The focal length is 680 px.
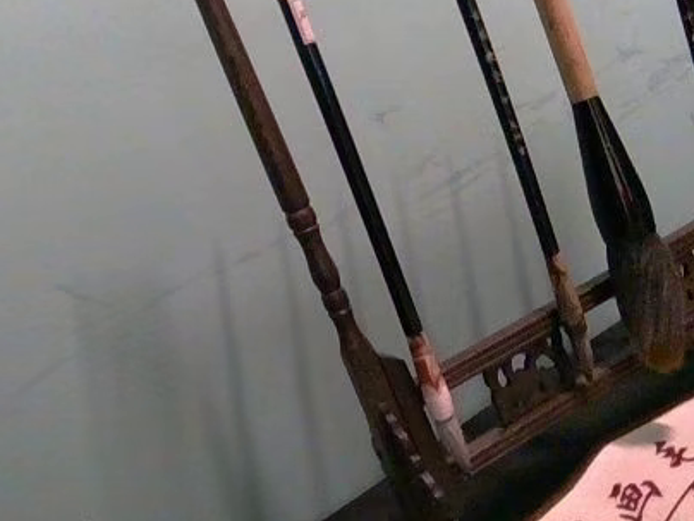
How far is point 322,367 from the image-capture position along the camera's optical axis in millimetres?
413

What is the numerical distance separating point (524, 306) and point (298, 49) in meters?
0.276

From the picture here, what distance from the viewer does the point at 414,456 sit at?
256 millimetres

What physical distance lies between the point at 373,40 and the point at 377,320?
171 mm

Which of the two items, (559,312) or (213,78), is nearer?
(559,312)

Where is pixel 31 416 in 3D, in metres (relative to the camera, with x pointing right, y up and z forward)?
(-0.171, -0.085, 0.353)

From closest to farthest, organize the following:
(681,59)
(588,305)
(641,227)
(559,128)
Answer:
(641,227)
(588,305)
(559,128)
(681,59)

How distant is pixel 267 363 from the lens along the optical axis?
400mm

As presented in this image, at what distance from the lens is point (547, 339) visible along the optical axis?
30.5 cm

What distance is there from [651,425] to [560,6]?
0.181 m

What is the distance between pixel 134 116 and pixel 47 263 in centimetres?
9.2

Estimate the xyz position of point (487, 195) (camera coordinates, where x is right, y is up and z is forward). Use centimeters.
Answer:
(9.1, 4.3, 45.4)

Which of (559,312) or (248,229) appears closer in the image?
(559,312)

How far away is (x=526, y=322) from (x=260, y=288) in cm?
16.1

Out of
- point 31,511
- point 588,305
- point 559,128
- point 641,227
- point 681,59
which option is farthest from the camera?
point 681,59

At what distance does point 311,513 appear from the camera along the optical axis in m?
0.408

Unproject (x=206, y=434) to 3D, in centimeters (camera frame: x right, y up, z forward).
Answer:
(-8.2, -10.1, 39.0)

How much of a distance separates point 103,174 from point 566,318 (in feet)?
0.792

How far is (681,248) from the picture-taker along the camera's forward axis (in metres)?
0.331

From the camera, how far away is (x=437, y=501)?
10.06 inches

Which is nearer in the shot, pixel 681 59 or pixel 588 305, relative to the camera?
pixel 588 305

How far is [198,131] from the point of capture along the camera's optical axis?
373mm

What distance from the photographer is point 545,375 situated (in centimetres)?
30.3
